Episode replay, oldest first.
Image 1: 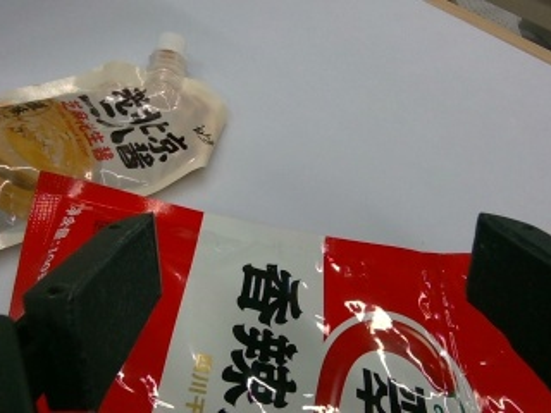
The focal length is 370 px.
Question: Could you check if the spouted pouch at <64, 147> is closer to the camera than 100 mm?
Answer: no

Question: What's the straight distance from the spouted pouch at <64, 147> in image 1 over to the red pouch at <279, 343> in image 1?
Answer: roughly 125 mm

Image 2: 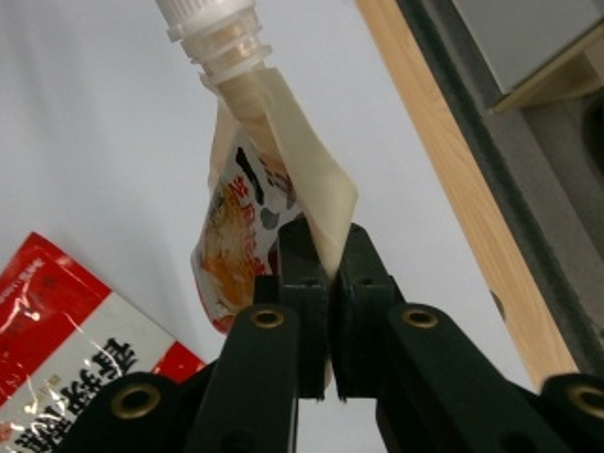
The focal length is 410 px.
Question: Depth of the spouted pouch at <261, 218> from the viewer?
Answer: That's 123 mm.

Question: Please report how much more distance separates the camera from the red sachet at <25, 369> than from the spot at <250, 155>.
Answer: Around 132 mm deeper.

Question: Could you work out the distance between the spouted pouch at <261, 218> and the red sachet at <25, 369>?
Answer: 220 mm or so.

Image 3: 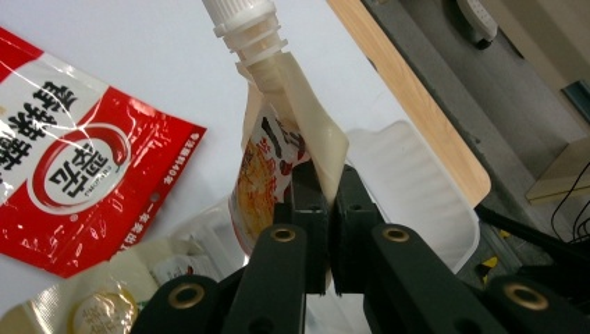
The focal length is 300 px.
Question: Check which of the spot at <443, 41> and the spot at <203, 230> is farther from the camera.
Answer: The spot at <443, 41> is the more distant one.

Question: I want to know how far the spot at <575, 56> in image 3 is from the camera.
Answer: Around 1016 mm.

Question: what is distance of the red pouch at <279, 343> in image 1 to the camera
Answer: The depth is 141 mm.

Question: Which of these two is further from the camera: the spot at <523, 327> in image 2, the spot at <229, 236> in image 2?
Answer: The spot at <523, 327> in image 2 is the farther one.

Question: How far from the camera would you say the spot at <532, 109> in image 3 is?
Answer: The depth is 1574 mm.

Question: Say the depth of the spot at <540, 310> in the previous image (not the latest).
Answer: Approximately 462 mm.

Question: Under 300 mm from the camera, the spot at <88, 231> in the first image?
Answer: yes

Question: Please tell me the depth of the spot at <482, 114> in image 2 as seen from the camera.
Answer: The spot at <482, 114> in image 2 sits about 1476 mm away.

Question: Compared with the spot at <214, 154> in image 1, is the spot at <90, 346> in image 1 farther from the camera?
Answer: no

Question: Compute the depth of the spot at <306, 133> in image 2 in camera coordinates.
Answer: Roughly 90 mm from the viewpoint.

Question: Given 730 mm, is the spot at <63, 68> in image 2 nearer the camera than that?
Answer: yes

